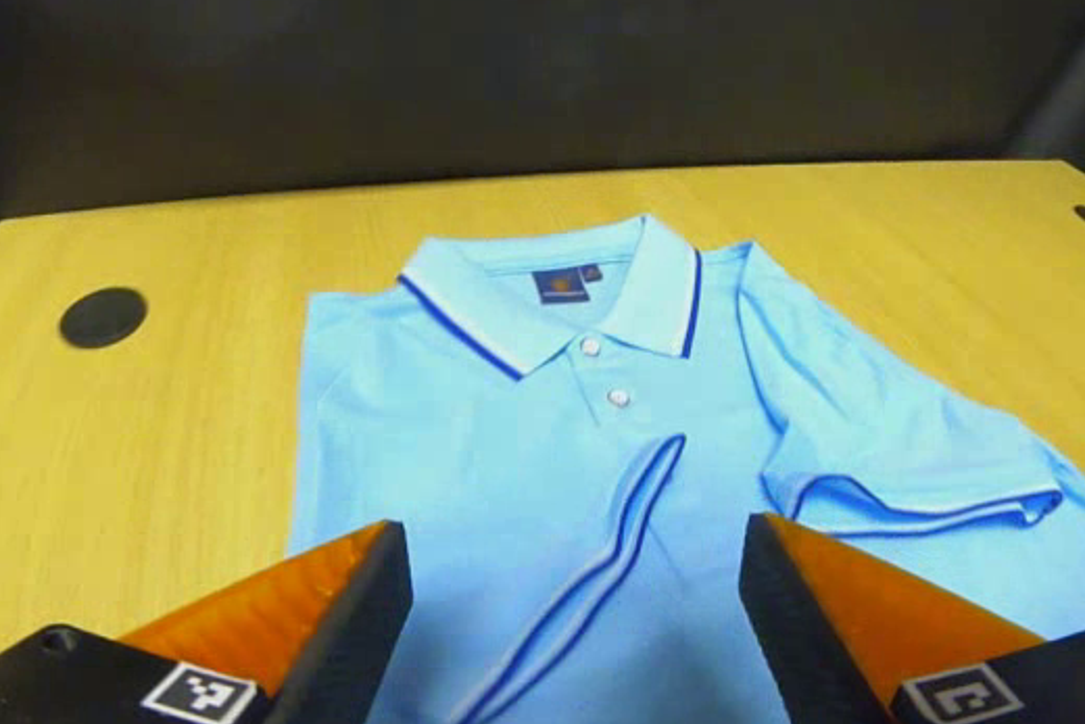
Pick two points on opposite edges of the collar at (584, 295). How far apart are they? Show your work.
Physical size ≈ 13.5 cm
Edges: (432, 312), (699, 283)
Size in pixels = √((699 − 432)² + (312 − 283)²) = 269 px
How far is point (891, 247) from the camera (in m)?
0.41
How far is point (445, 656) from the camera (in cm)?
16.4
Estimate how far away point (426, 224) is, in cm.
38.9
